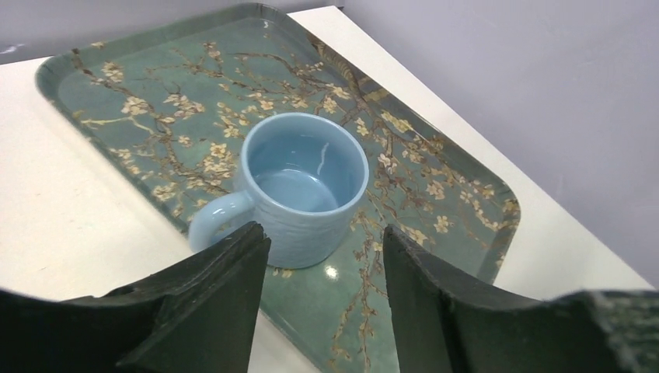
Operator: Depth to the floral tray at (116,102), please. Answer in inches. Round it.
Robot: 13 in
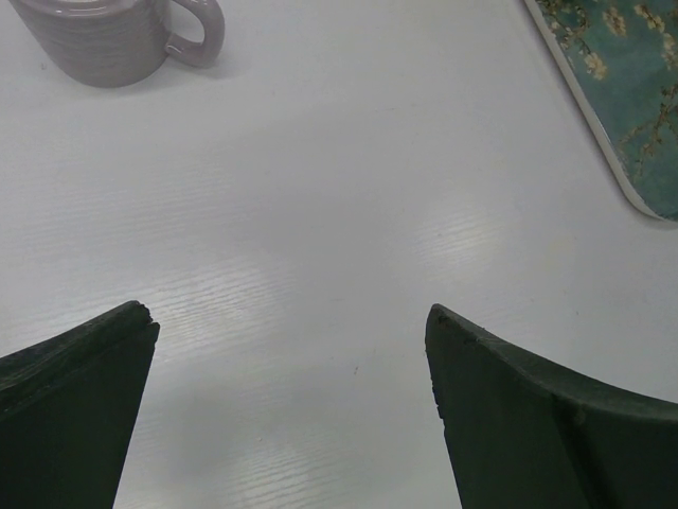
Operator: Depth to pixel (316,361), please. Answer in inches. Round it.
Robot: 12 in
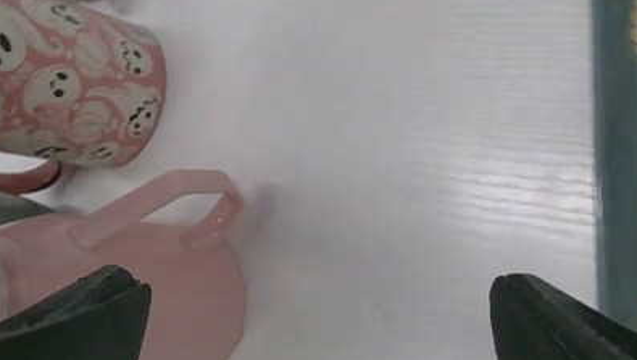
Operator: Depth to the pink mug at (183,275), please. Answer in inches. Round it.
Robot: 13 in
